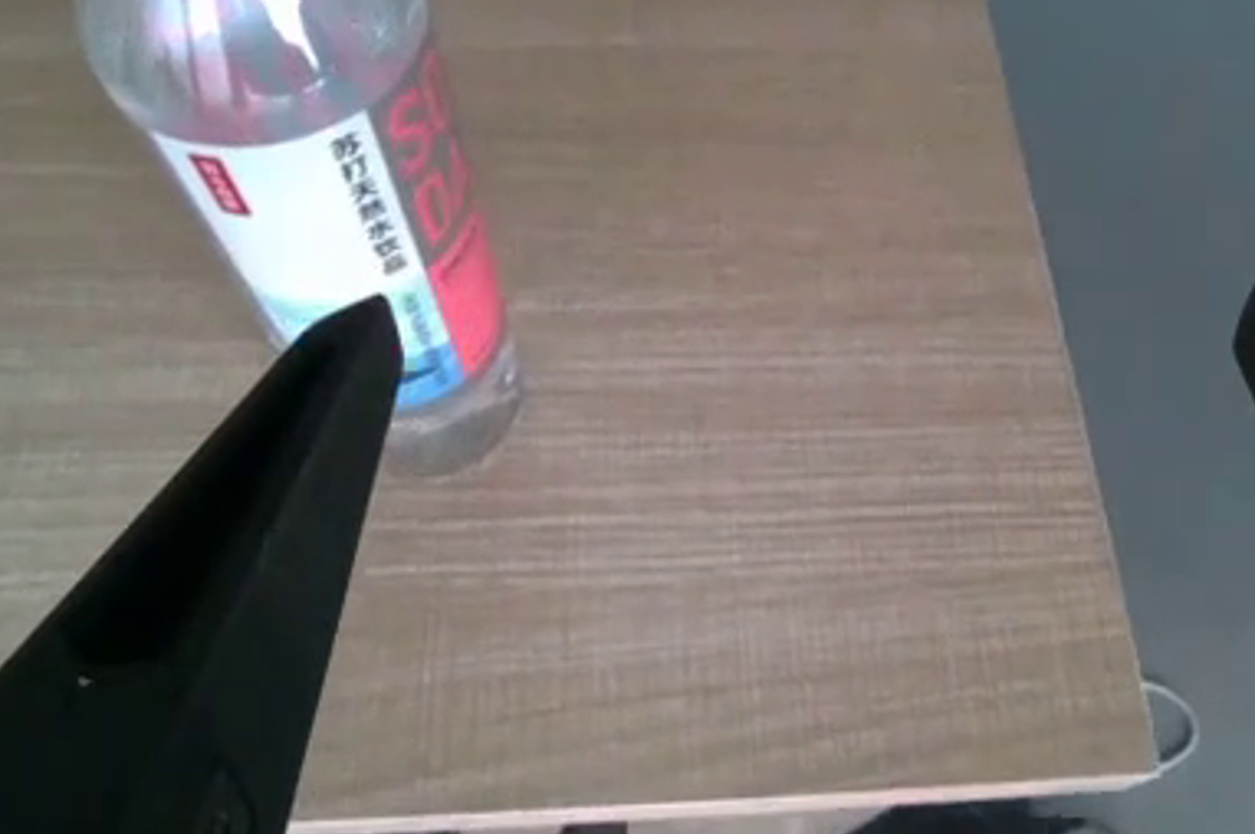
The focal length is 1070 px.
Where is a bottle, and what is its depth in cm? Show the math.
Location: (261, 54)
Endpoints: (162, 154), (441, 66)
Size in the image = √((441 − 162)² + (154 − 66)²) = 293 px
Actual size ≈ 4.9 cm
Depth = focal length × actual size ÷ size in the image = 1070 × 4.9 ÷ 293 = 17.9 cm
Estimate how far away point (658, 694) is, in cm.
28.0
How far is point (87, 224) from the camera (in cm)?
33.9
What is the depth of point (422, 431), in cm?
27.7
